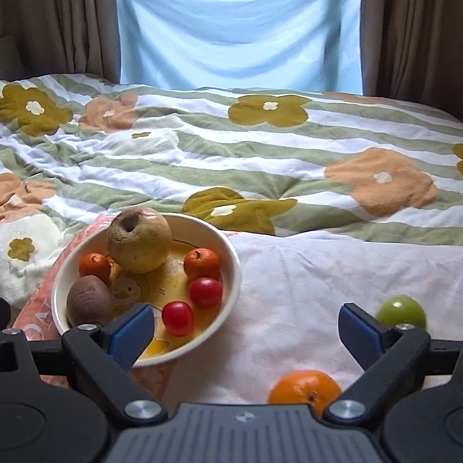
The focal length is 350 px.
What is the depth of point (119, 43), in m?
1.426
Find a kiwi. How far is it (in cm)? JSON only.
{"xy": [90, 301], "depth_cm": 30.7}
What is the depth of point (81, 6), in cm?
119.4
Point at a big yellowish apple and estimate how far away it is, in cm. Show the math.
Location: (140, 240)
Endpoints: (138, 207), (141, 273)
Apparent size = √((141 - 138)² + (273 - 207)²) = 66 px
Physical size ≈ 7.0 cm
Distance = focal length × physical size / apparent size = 350 × 7.0 / 66 = 37.1 cm
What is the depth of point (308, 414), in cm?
5.6
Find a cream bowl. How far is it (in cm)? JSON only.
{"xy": [232, 285], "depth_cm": 32.9}
